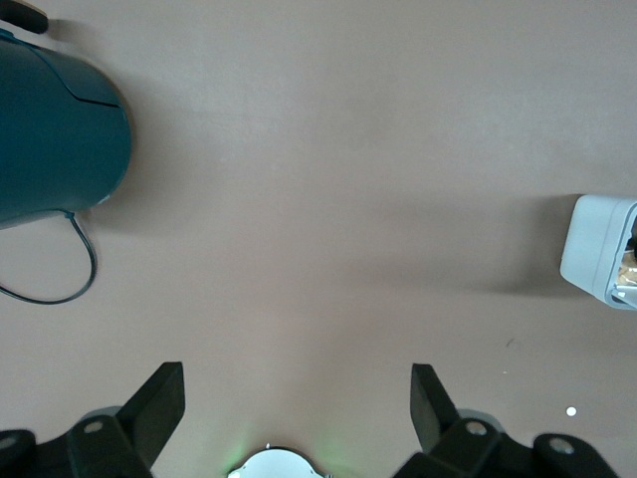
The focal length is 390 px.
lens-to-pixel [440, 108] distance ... 0.577 metres.
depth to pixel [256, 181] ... 0.605 metres.
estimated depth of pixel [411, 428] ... 0.705 metres.
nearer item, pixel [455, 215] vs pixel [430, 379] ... Pixel [430, 379].
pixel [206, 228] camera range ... 0.624 metres.
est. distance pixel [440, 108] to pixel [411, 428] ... 0.559 metres.
